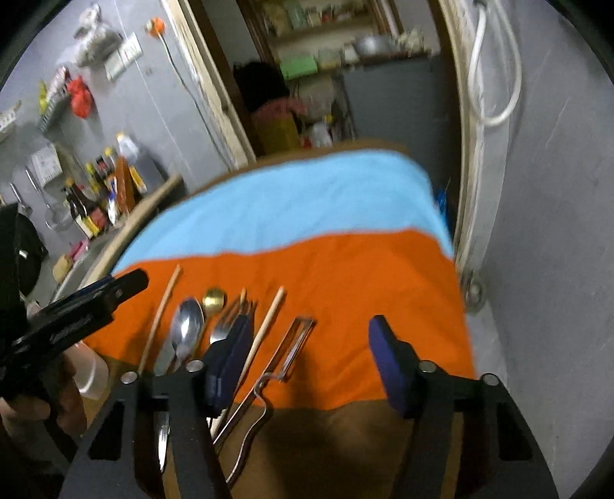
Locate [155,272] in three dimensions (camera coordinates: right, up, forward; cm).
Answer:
(-20.0, -1.8, 26.3)

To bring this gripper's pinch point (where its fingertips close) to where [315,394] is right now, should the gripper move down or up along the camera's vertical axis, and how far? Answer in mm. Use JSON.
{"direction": "down", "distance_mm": 45}

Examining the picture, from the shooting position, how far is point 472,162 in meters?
0.556

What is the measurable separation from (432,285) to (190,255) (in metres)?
0.260

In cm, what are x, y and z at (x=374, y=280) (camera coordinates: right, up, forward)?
(4.9, -1.6, 17.0)

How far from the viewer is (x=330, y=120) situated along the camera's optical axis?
58.26 inches

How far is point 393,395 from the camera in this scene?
7.4 centimetres

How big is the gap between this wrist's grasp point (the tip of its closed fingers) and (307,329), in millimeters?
33

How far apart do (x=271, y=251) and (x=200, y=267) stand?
0.286 ft

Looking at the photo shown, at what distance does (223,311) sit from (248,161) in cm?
58.7

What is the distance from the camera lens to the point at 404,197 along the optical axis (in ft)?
0.746

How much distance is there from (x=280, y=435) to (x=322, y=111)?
74.43 inches

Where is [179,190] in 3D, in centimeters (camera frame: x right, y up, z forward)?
(-45.5, 24.2, 72.1)

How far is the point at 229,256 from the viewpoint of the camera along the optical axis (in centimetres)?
24.3

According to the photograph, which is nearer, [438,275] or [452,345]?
[452,345]

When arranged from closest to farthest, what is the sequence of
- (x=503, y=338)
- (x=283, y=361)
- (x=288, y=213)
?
(x=283, y=361), (x=288, y=213), (x=503, y=338)

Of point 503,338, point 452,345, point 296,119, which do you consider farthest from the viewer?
point 296,119

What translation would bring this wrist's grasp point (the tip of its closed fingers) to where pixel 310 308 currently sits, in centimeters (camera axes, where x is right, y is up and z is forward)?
(0.0, 0.0, 4.3)

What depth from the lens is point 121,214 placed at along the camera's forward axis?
639 mm

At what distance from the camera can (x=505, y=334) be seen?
0.629 m

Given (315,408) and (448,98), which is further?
(448,98)

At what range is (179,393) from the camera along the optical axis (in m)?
0.059

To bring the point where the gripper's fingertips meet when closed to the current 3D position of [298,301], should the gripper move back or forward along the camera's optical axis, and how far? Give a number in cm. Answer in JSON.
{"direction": "forward", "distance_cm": 5.1}

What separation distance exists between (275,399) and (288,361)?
0.091 ft

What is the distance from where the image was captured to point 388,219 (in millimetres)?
212

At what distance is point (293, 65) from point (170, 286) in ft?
5.516
